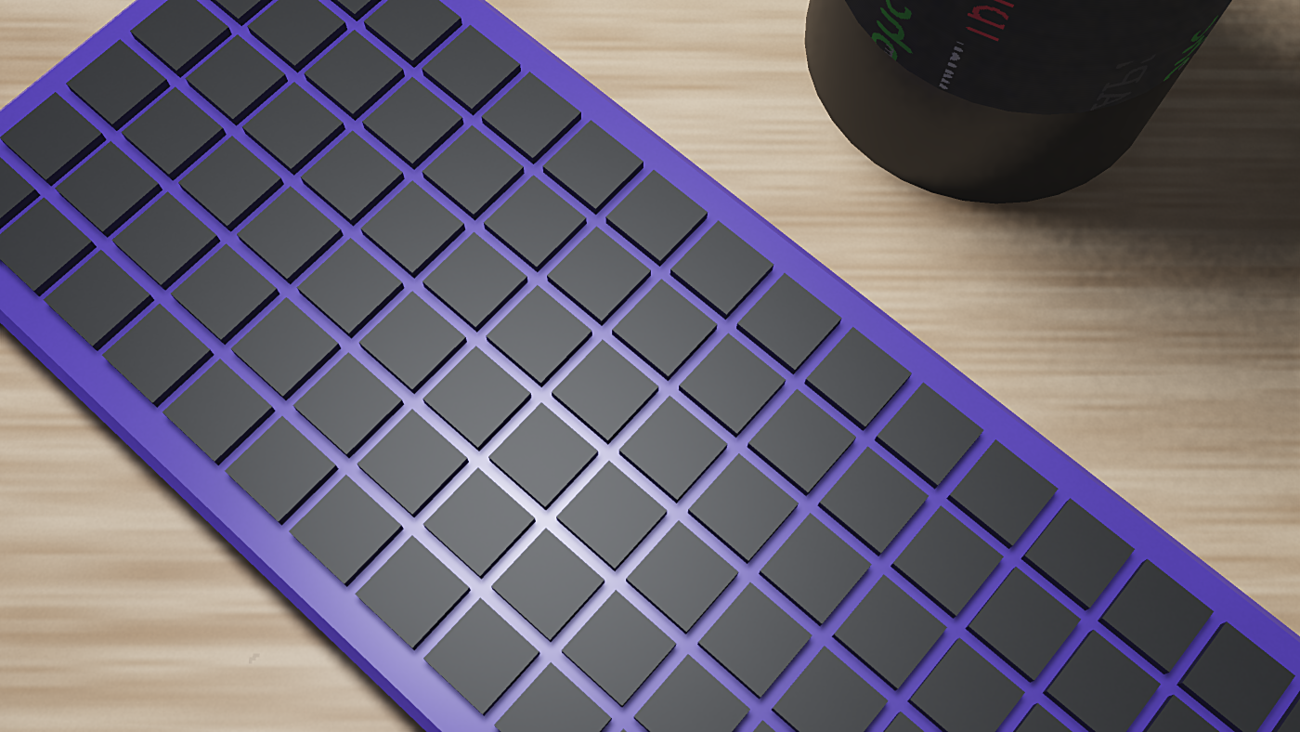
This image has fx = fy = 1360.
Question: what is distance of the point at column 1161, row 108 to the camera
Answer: 332 mm

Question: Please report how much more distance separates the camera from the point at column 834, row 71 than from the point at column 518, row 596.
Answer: 46 mm

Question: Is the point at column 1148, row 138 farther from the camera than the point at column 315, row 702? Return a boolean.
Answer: True

